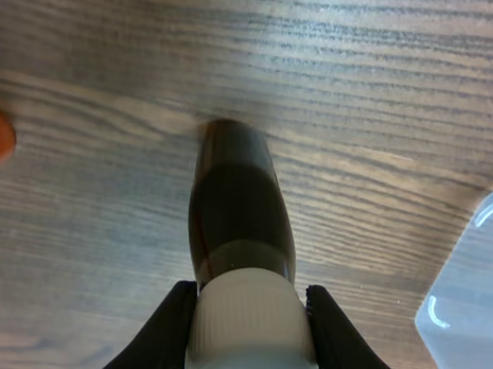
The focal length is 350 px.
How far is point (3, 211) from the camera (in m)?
0.173
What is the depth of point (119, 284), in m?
0.197
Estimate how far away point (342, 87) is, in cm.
15.8
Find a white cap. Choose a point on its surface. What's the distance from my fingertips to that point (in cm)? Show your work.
Where the fingertips would meet: pixel (246, 301), depth ≈ 9.5 cm
White cap: pixel (249, 314), depth ≈ 7.2 cm
Ahead = object depth - fingertip depth = 7.2 - 9.5 = -2.3 cm
Right of the fingertips ≈ 0.1 cm
Down from the fingertips ≈ -0.5 cm
Distance = √(ahead² + right² + down²) = √((-2.3)² + 0.1² + (-0.5)²) = 2.4 cm
